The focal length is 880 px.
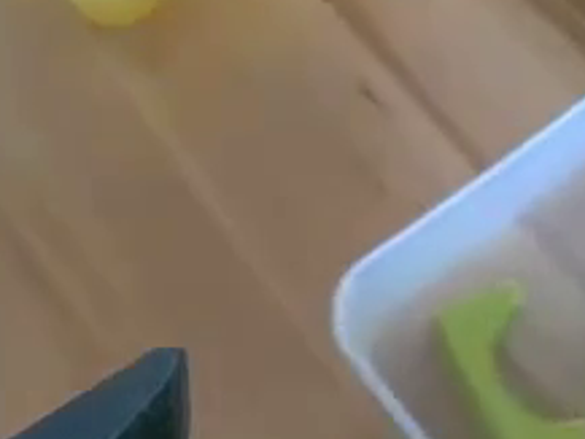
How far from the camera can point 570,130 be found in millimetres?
293

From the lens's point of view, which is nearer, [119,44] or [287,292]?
[287,292]

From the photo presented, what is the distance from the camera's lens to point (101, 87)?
35.5 centimetres

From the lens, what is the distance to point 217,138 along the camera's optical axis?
0.34 meters

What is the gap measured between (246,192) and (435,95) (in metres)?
0.08

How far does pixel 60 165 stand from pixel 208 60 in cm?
7.2

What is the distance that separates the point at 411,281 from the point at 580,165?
79mm

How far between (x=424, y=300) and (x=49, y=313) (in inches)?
5.44

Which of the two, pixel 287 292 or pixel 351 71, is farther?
pixel 351 71

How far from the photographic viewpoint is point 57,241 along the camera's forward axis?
335mm

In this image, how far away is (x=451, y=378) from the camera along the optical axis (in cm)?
30.8

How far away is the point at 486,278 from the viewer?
31.7 cm

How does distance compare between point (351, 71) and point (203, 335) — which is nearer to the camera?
point (203, 335)

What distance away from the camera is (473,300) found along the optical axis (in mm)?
315

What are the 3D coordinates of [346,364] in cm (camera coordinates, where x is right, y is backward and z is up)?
(2.0, -31.2, -5.2)

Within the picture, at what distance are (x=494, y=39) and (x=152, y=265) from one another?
16.3cm

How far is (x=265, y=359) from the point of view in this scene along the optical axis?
1.034ft

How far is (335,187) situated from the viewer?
335 millimetres

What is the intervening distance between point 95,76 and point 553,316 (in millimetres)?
202

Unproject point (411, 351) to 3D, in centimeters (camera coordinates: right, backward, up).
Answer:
(4.3, -31.2, -4.7)

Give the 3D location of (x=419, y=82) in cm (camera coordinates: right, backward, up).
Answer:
(5.1, -34.7, 5.5)
